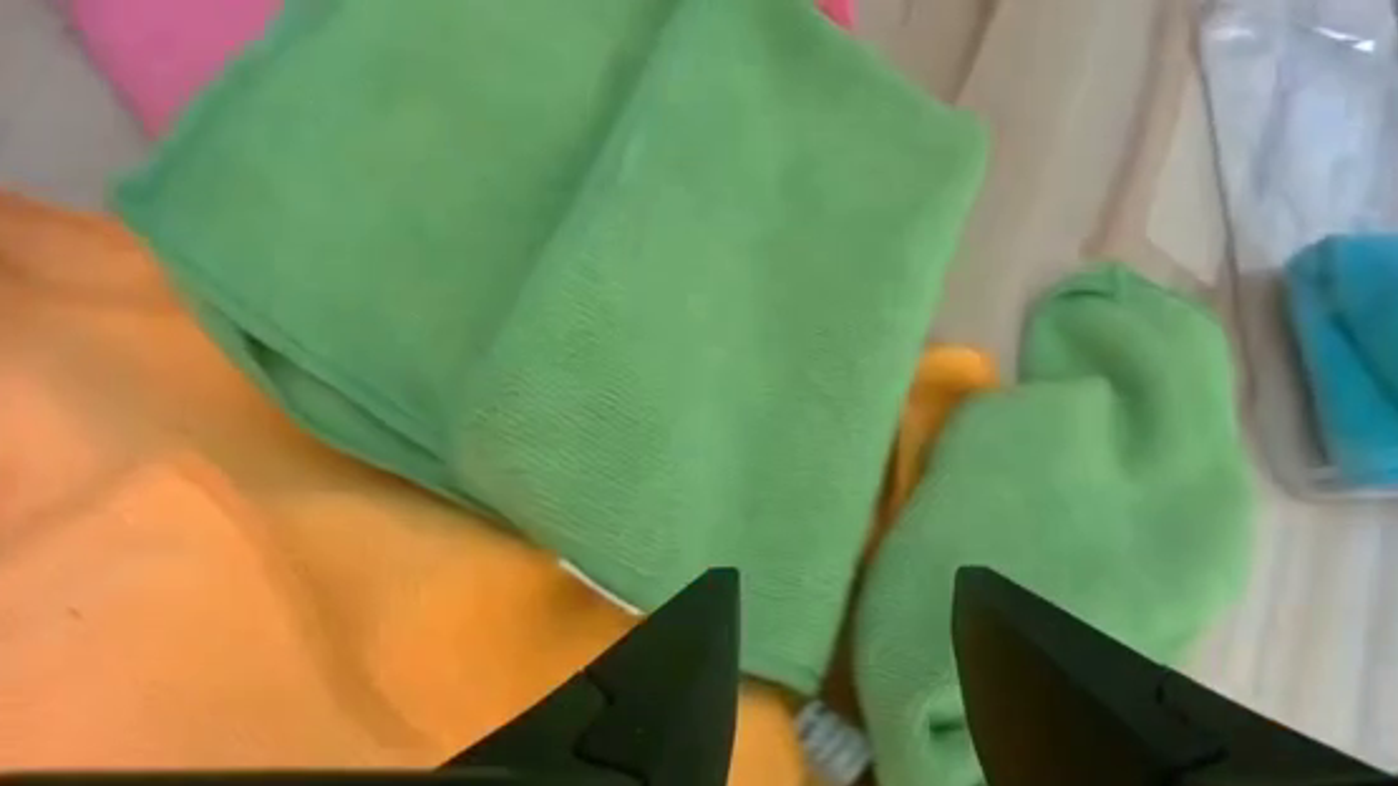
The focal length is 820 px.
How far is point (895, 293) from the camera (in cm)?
24.8
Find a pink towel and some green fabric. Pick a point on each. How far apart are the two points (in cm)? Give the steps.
Pink towel: pixel (164, 41), depth ~ 19.8 cm
Green fabric: pixel (550, 227), depth ~ 21.2 cm
Difference across the image ~ 10.0 cm
Depth difference = 21.2 - 19.8 = 1.4 cm
Distance = sqrt(difference across the image**2 + depth difference**2) = sqrt(10.0**2 + 1.4**2) = 10.1 cm
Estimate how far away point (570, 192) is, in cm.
21.7
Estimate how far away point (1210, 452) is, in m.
0.270
